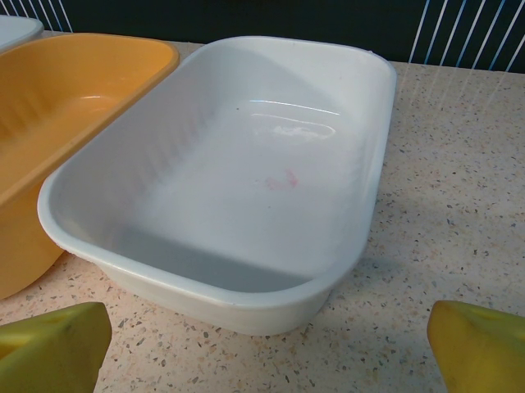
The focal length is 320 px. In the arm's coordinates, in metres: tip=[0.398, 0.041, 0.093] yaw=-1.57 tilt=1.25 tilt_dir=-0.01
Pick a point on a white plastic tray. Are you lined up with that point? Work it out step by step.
White plastic tray: pixel (221, 201)
Going straight down, the gripper lands: below the picture
Error right in the picture ≈ -0.032 m
Error up in the picture ≈ 0.123 m
Picture right, in the arm's axes = (cos(yaw), sin(yaw)) = (cos(-1.57), sin(-1.57)) = (0.001, -1.000)
Picture up, in the arm's axes = (-sin(yaw), cos(yaw)) = (1.000, 0.001)
Move = error right × picture right + error up × picture up = -0.032 × (0.001, -1.000) + 0.123 × (1.000, 0.001) = (0.123, 0.032) m
Goal = tip + move = (0.398, 0.041) + (0.123, 0.032) = (0.521, 0.073) m
Distance to move = √(0.123² + 0.032²) = 0.127 m
Lined up (within 0.02 m)? 0.127 ≥ 0.02, so no
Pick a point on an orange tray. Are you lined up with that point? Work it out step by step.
Orange tray: pixel (70, 83)
Going straight down, the gripper lands: below the picture
Error right in the picture ≈ -0.195 m
Error up in the picture ≈ 0.267 m
Picture right, in the arm's axes = (cos(yaw), sin(yaw)) = (cos(-1.57), sin(-1.57)) = (0.001, -1.000)
Picture up, in the arm's axes = (-sin(yaw), cos(yaw)) = (1.000, 0.001)
Move = error right × picture right + error up × picture up = -0.195 × (0.001, -1.000) + 0.267 × (1.000, 0.001) = (0.267, 0.195) m
Goal = tip + move = (0.398, 0.041) + (0.267, 0.195) = (0.665, 0.236) m
Distance to move = √(0.267² + 0.195²) = 0.331 m
Lined up (within 0.02 m)? 0.331 ≥ 0.02, so no
